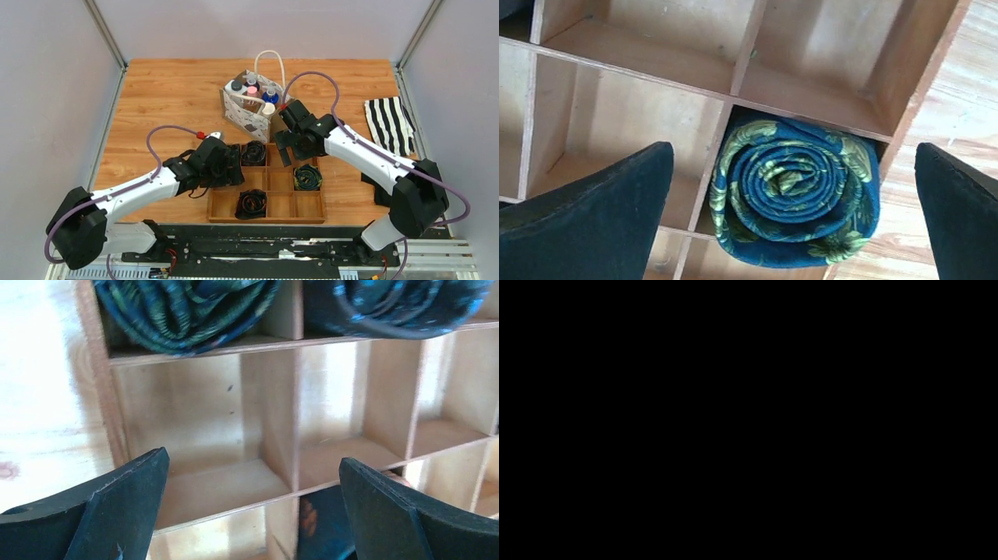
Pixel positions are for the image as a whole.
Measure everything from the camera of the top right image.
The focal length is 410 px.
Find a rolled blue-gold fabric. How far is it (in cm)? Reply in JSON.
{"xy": [797, 193], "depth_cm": 22.3}
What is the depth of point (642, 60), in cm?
18.9
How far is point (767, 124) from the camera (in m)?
0.19
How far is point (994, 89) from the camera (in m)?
0.26
